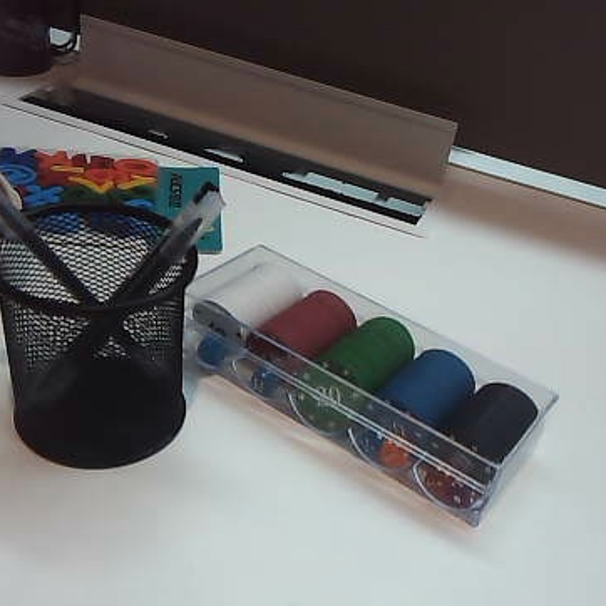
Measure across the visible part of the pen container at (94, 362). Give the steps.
Actual size ~ 12.5 cm
Edges: (82, 466), (90, 206)
Apparent size = sqrt((90 - 82)**2 + (466 - 206)**2) = 260 px
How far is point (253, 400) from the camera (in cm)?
42.4
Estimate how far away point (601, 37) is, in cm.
60.5
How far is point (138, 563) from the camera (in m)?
0.331
